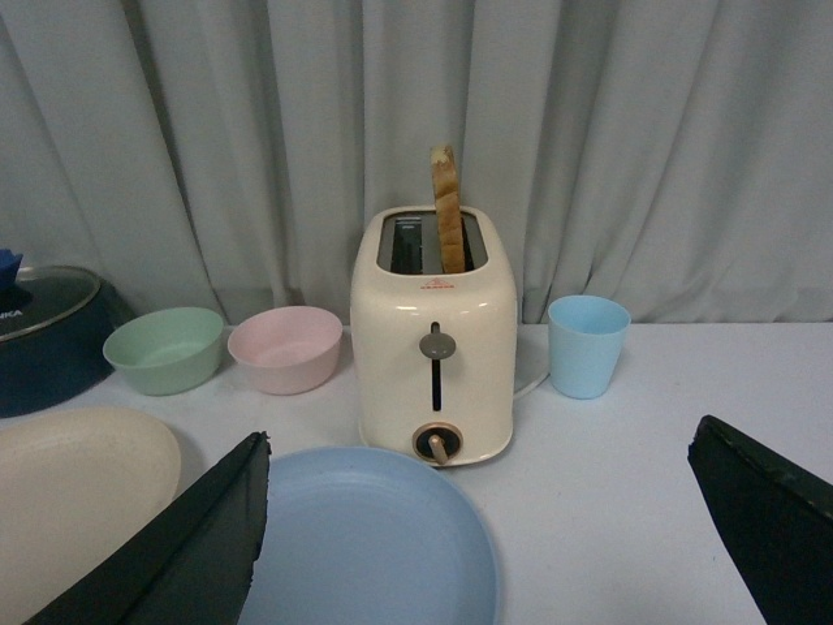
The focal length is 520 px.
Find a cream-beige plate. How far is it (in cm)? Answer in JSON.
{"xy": [87, 474], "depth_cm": 43.7}
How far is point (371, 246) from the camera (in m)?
0.45
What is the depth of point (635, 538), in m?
0.38
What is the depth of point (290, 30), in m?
0.45
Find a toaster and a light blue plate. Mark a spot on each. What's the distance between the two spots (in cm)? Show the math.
Toaster: at (435, 332), depth ≈ 35.8 cm
Light blue plate: at (374, 539), depth ≈ 37.7 cm
Offset in the image plane ≈ 15.8 cm
Depth offset = 37.7 − 35.8 = 1.9 cm
Straight-line distance = √(offset in the image plane² + depth offset²) = √(15.8² + 1.9²) = 15.9 cm
